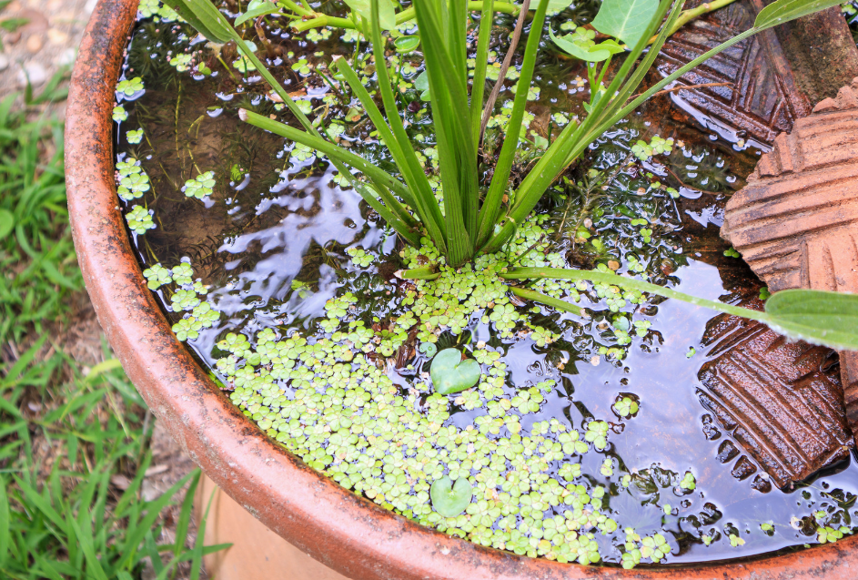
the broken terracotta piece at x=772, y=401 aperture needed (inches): 3.1
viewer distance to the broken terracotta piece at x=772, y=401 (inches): 15.5
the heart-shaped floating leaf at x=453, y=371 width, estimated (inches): 1.1
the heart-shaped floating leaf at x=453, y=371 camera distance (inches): 16.1
